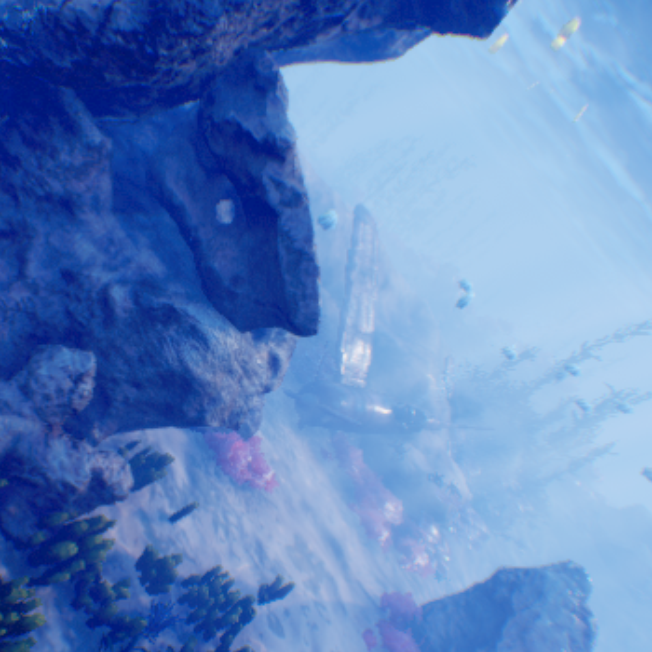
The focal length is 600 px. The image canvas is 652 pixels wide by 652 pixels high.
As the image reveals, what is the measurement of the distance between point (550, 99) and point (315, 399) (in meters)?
25.6

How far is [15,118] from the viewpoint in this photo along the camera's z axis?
6.60 meters

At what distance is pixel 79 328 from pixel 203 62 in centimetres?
331

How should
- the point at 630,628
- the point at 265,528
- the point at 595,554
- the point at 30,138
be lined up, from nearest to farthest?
the point at 30,138, the point at 265,528, the point at 630,628, the point at 595,554

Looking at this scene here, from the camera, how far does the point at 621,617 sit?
2743cm

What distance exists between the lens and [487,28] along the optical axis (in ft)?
25.0

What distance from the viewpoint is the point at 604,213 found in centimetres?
4562

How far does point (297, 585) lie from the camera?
10846mm

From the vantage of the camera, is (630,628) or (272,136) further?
(630,628)

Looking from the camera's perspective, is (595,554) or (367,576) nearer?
(367,576)

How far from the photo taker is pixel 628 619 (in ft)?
90.3

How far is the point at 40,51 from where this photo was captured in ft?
18.3

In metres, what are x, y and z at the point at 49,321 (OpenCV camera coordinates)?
(-3.37, -0.06, 6.79)

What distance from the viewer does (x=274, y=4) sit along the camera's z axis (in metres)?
6.14

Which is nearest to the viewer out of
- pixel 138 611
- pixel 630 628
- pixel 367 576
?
pixel 138 611

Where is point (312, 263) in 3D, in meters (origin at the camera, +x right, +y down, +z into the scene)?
(-0.23, -0.74, 7.44)

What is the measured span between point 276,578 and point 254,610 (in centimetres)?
112

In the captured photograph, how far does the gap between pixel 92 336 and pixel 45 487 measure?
6.21ft

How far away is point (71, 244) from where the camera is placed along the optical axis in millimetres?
6989

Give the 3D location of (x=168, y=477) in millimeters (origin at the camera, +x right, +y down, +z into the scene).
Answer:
(-2703, 2597, 9670)

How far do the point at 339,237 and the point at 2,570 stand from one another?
18.4m

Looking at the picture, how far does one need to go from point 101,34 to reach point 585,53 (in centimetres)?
2401
